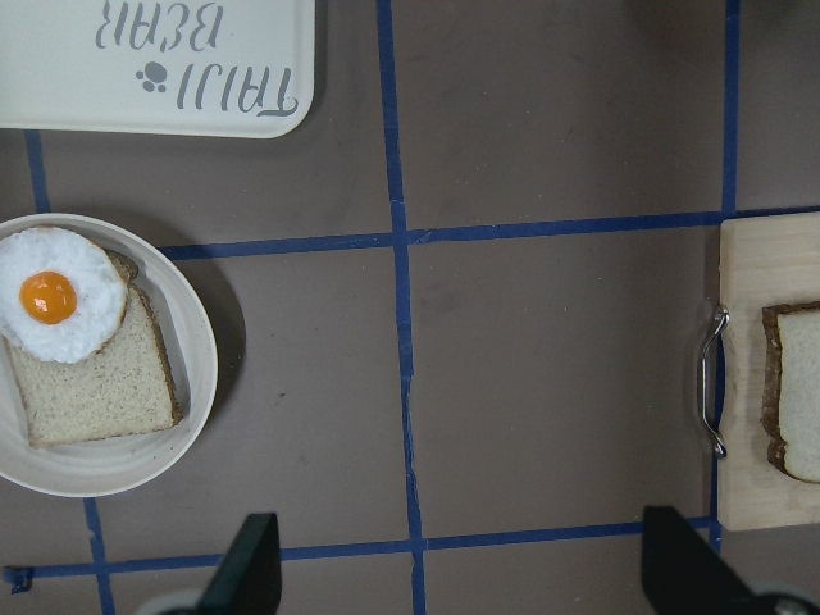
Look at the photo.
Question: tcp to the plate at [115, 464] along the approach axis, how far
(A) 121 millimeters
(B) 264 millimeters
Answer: (B)

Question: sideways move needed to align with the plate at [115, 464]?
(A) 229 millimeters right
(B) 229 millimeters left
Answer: (B)

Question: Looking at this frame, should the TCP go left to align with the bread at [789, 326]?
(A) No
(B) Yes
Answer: (A)

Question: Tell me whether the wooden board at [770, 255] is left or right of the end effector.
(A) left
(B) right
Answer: (B)

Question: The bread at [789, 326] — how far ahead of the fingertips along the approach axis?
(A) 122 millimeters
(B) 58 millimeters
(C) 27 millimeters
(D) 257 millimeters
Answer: (D)

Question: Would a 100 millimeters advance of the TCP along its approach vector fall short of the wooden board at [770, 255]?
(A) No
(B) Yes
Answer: (B)

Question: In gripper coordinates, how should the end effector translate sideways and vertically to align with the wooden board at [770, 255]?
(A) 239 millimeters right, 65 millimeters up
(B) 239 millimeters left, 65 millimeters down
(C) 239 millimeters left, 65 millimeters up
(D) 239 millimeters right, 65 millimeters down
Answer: (A)

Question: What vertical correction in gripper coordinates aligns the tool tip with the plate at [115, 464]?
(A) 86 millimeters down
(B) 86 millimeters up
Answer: (A)

